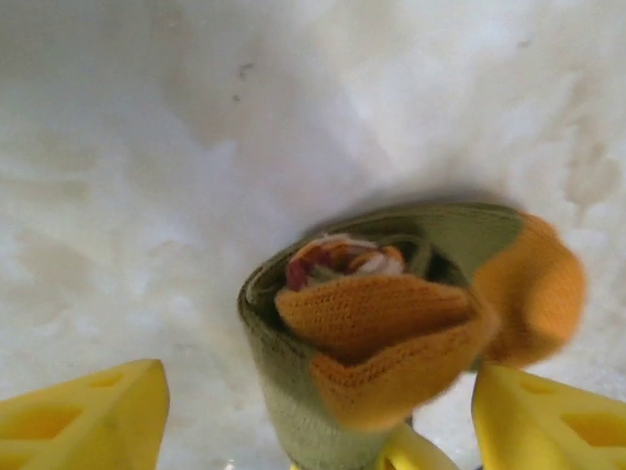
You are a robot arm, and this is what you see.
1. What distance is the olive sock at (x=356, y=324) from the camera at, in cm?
Around 9 cm.
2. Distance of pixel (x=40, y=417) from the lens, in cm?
Around 7 cm.
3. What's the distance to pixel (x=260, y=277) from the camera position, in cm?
Around 11 cm.
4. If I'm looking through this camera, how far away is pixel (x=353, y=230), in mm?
Around 125 mm.
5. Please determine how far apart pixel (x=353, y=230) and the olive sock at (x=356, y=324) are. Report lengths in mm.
Around 42 mm.
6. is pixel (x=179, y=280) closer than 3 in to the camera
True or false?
False.
